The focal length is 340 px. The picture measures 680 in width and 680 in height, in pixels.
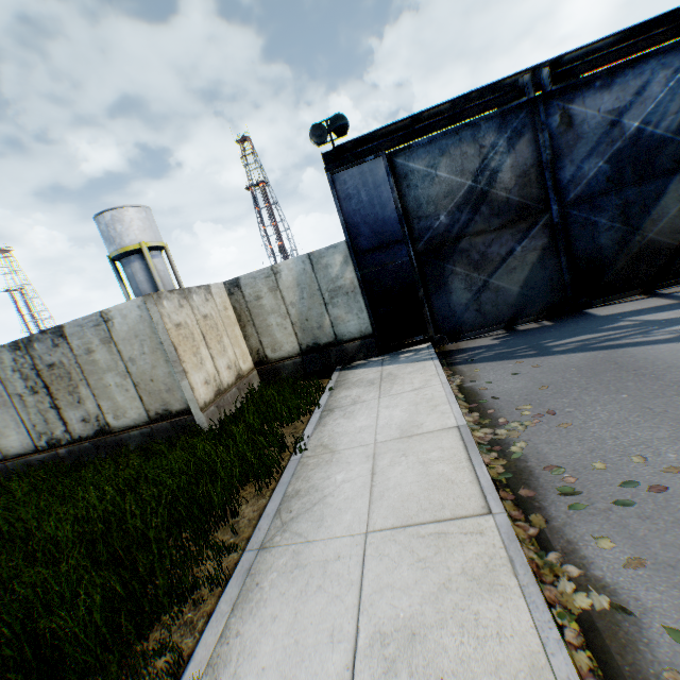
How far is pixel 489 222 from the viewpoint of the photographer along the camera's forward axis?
30.6 feet

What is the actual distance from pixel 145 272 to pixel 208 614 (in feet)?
94.0

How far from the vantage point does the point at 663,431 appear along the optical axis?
4121 mm

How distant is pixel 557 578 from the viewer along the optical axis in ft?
9.46

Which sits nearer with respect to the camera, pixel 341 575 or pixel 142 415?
pixel 341 575

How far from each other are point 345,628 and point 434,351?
7270 millimetres

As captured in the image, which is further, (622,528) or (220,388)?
(220,388)

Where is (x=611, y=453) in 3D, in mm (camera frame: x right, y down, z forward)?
(3234, 1348, 4051)

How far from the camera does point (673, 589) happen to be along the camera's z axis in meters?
2.56

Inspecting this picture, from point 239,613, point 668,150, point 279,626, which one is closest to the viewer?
point 279,626

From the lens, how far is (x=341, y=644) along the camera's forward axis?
2.71 meters

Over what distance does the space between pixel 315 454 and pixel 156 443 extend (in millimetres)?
4998

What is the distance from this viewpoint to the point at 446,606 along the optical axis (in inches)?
108

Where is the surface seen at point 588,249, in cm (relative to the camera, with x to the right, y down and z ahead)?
(666, -244, 912)

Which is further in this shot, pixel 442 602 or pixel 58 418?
pixel 58 418

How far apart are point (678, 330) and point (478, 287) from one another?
4287mm

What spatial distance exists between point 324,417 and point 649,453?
16.9ft

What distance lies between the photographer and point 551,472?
405 centimetres

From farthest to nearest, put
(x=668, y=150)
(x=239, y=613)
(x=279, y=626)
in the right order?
(x=668, y=150) > (x=239, y=613) > (x=279, y=626)

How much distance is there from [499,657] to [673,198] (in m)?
11.2

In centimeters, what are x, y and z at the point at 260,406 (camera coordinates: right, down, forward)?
(-207, 174, 890)

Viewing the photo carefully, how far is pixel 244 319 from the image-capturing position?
1095 cm

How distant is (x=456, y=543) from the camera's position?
328cm
